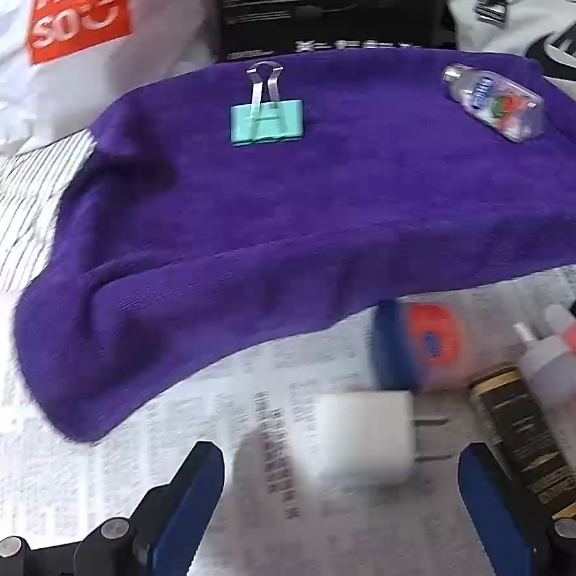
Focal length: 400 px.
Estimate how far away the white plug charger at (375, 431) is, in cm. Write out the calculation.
Physical span ≈ 2.8 cm
Edges: (375, 392), (375, 484)
Apparent span = 484 − 392 = 92 px
Distance = focal length × physical span / apparent span = 400 × 2.8 / 92 = 12.2 cm
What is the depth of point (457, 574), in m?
0.110
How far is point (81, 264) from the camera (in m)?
0.125
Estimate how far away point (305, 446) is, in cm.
13.5
